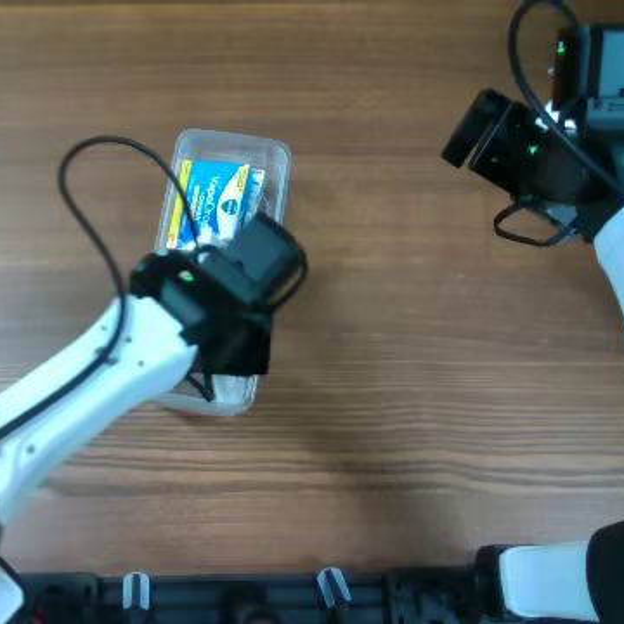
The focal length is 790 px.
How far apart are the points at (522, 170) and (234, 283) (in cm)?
25.0
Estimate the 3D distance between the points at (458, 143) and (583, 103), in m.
0.139
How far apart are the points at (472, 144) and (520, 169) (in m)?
0.056
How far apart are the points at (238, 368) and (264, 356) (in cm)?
2.6
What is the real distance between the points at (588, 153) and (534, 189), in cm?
12.3
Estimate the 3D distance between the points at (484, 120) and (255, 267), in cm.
24.7
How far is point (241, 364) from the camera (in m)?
0.715
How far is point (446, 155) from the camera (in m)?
0.685
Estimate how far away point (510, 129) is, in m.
0.654
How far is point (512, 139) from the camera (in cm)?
65.6
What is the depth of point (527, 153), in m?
0.627
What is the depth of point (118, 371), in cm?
49.2
